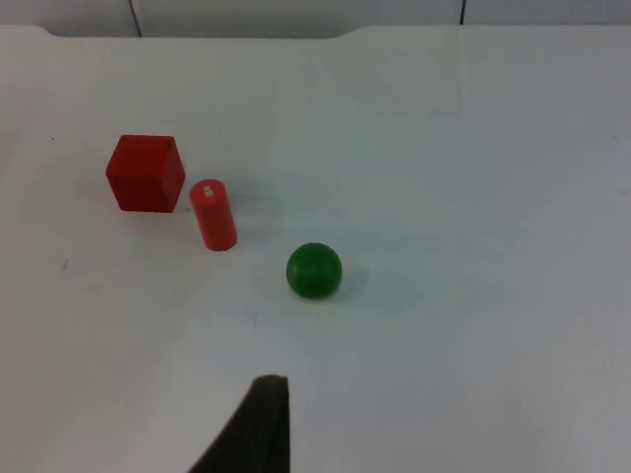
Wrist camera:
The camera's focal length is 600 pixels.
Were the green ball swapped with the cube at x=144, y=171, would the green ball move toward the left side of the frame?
yes
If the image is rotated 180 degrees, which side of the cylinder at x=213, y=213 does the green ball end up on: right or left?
left
